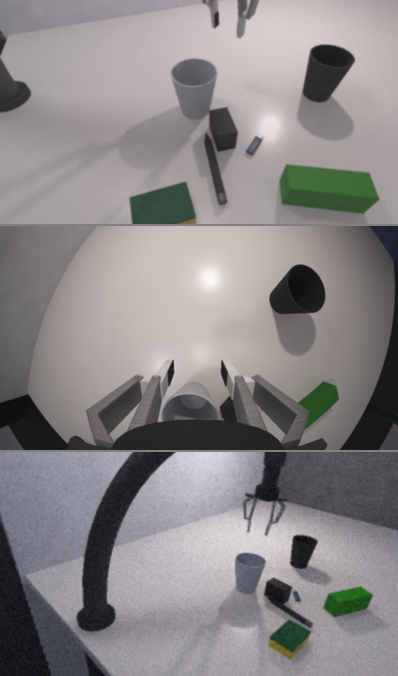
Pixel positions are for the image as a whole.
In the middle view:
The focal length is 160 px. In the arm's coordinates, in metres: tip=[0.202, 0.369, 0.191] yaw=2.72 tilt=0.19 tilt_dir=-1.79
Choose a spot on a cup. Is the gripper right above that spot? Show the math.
Cup: at (190, 404)
Spot straight below the gripper: (200, 353)
Error right in the image ≈ -0.021 m
Error up in the image ≈ -0.109 m
Image right, in the arm's axes = (cos(yaw), sin(yaw)) = (cos(2.72), sin(2.72)) = (-0.912, 0.409)
Image up, in the arm's axes = (-sin(yaw), cos(yaw)) = (-0.409, -0.912)
Move = error right × image right + error up × image up = -0.021 × (-0.912, 0.409) + (-0.109) × (-0.409, -0.912) = (0.064, 0.091) m
Target = tip + move = (0.202, 0.369) + (0.064, 0.091) = (0.266, 0.460) m
Length of the move = √(0.064² + 0.091²) = 0.111 m
Lined up (within 0.02 m)? 0.111 ≥ 0.02, so no
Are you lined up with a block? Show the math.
Block: at (319, 401)
Spot straight below the gripper: (200, 353)
Error right in the image ≈ 0.264 m
Error up in the image ≈ -0.107 m
Image right, in the arm's axes = (cos(yaw), sin(yaw)) = (cos(2.72), sin(2.72)) = (-0.912, 0.409)
Image up, in the arm's axes = (-sin(yaw), cos(yaw)) = (-0.409, -0.912)
Move = error right × image right + error up × image up = 0.264 × (-0.912, 0.409) + (-0.107) × (-0.409, -0.912) = (-0.197, 0.206) m
Target = tip + move = (0.202, 0.369) + (-0.197, 0.206) = (0.005, 0.575) m
Length of the move = √((-0.197)² + 0.206²) = 0.285 m
Lined up (within 0.02 m)? 0.285 ≥ 0.02, so no
